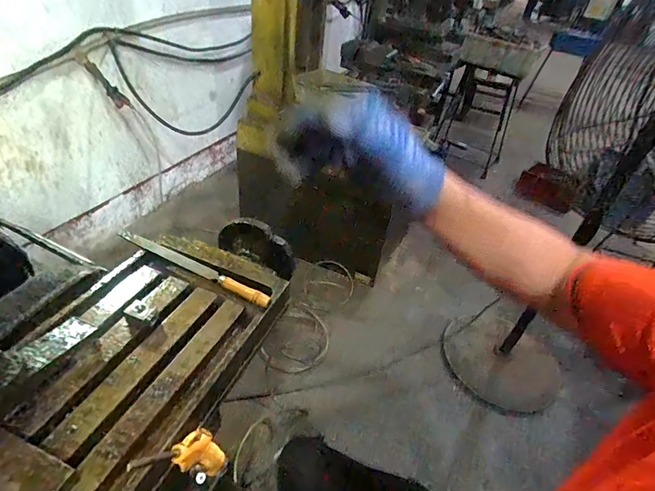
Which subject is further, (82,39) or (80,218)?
(80,218)

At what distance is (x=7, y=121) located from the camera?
4.522ft

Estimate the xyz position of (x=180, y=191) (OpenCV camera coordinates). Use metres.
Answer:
(-0.840, -0.307, 2.285)

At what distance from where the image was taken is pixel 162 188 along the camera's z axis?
212.9 cm

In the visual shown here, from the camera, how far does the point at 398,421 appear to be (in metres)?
1.493

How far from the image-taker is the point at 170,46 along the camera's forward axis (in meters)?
1.894

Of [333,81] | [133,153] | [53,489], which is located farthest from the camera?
[133,153]

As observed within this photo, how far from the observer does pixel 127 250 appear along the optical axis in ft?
6.677

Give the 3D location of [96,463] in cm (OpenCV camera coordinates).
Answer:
(-22.4, 21.1, 38.7)

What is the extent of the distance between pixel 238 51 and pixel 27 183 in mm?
1291

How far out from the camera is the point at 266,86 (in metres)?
1.633

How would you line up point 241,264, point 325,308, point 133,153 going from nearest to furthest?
point 241,264 < point 325,308 < point 133,153

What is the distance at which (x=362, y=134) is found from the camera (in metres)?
1.295

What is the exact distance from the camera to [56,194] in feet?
5.268

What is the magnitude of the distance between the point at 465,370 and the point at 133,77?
1.905 metres

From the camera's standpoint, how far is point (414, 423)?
1491 mm

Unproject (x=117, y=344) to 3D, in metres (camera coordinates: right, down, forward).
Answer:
(-0.261, 0.124, 0.497)

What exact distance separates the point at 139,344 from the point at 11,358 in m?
0.125

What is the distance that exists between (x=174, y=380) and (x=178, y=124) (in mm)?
1981

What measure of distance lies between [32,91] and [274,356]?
4.238ft

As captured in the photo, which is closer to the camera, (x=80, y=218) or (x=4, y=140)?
(x=4, y=140)

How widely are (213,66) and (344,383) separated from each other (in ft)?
5.787

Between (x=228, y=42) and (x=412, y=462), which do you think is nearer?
(x=412, y=462)
